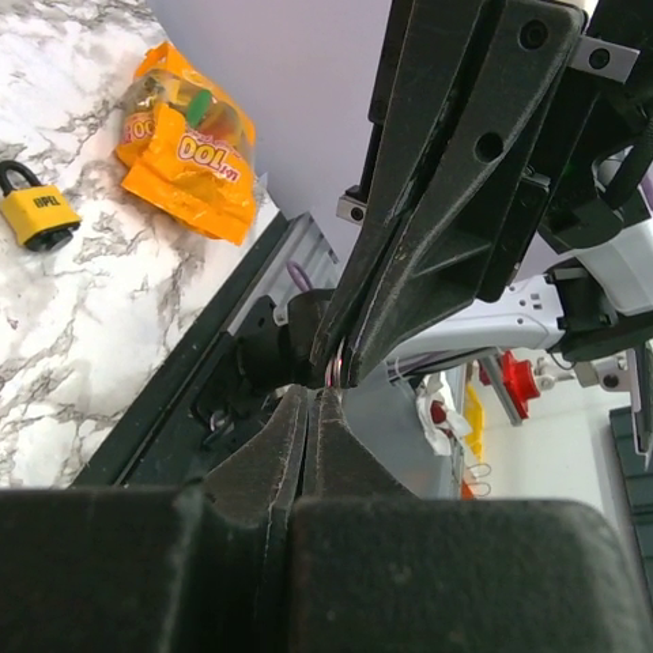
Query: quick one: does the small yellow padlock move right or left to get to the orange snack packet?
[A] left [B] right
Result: B
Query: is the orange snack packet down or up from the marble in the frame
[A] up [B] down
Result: A
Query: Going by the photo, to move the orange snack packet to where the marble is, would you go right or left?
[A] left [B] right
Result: A
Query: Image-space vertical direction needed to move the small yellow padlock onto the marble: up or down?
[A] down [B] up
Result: A
